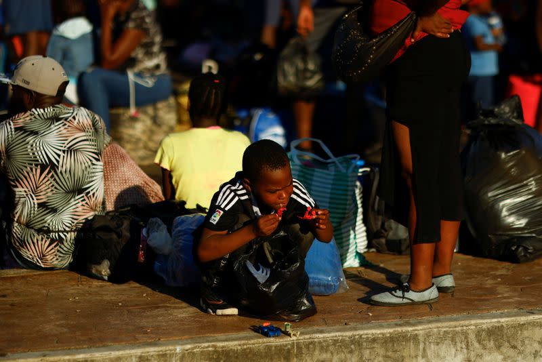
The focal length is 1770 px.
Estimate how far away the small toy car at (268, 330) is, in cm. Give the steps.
Endpoints: (258, 330), (280, 330)
Actual size: about 10.4 cm
Size in pixels = 280 - 258 = 22 px
Depth = focal length * actual size / size in pixels = 1770 * 10.4 / 22 = 836.7 cm
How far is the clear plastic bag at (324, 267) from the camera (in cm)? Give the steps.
Endpoints: (316, 239), (328, 295)
Actual size: about 30.7 cm
Size in pixels = sqrt((328 - 316)^2 + (295 - 239)^2) = 57 px
Depth = focal length * actual size / size in pixels = 1770 * 30.7 / 57 = 953.3 cm
